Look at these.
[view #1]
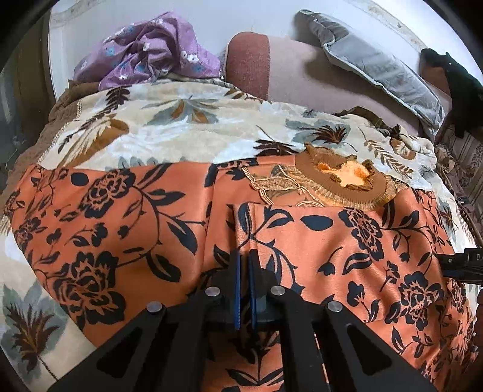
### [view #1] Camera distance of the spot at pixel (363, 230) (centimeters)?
16.0 centimeters

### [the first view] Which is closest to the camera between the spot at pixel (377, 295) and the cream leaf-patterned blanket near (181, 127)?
the spot at pixel (377, 295)

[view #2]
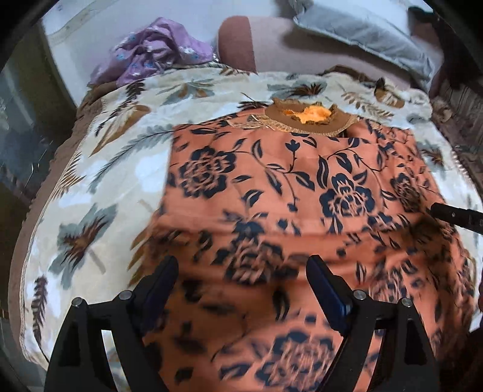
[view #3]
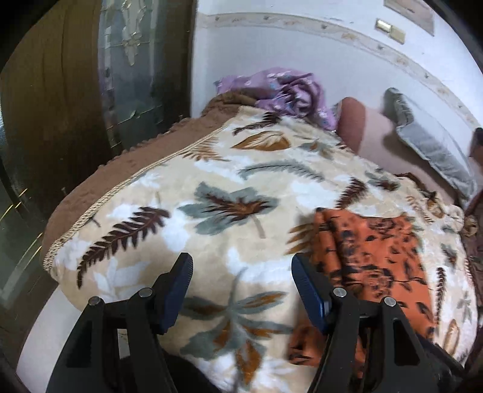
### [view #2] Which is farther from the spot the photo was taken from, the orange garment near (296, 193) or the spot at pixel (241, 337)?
the orange garment near (296, 193)

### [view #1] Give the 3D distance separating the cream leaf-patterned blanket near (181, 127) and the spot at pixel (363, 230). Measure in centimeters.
28.1 centimeters

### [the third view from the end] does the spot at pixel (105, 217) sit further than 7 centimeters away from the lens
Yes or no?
yes

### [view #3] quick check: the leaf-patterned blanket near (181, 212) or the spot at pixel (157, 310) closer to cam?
the spot at pixel (157, 310)

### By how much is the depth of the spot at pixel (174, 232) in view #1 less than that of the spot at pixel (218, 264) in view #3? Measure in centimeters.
10.6 centimeters

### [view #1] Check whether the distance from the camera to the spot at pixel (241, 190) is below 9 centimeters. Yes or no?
no

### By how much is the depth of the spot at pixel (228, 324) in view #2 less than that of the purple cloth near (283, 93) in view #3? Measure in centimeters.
44.4 centimeters

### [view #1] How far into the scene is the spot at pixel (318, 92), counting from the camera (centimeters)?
37.2 centimeters

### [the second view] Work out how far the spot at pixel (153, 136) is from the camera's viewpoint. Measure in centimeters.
28.5 centimeters

